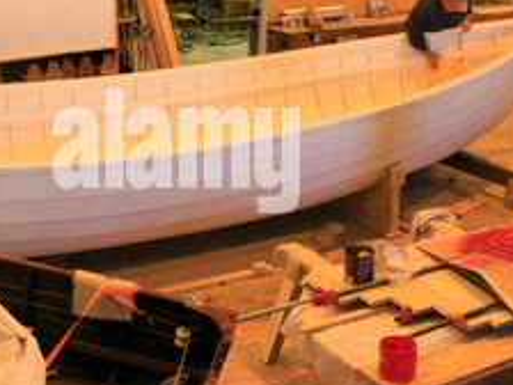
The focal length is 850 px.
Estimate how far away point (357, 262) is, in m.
3.771
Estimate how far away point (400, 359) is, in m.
3.107
